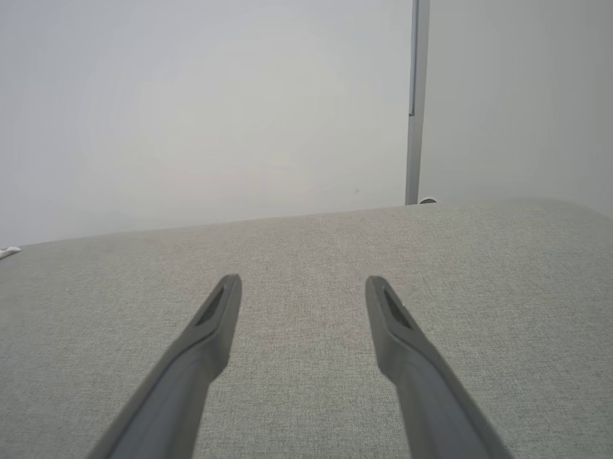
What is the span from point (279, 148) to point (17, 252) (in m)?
0.49

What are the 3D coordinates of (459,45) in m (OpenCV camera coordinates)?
(0.271, -0.327, 0.557)

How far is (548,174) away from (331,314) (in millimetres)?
643

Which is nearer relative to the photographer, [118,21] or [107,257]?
[107,257]

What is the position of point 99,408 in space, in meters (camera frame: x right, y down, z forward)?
(-0.152, 0.132, 0.225)

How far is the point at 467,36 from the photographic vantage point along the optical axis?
1.807ft

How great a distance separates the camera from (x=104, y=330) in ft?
0.95

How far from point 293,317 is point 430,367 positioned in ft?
0.71

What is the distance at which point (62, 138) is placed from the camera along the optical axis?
0.63 metres

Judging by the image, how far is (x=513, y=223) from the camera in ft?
1.29

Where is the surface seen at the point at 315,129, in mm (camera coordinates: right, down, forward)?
(17, -195, 618)

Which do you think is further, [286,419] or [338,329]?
[338,329]

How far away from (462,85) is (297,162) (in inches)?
13.39

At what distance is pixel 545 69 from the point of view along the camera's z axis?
0.57 meters

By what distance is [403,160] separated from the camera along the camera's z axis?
0.64 m

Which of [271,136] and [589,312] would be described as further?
[271,136]

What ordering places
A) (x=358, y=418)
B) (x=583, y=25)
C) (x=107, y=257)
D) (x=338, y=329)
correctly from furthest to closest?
(x=583, y=25) > (x=107, y=257) > (x=338, y=329) > (x=358, y=418)

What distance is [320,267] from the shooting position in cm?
33.8

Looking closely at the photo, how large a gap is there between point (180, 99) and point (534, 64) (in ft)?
2.15

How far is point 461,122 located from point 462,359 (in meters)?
0.53

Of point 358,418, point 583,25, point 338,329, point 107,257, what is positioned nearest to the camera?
point 358,418

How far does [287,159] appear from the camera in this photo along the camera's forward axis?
646 millimetres

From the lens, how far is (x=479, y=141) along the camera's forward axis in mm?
631
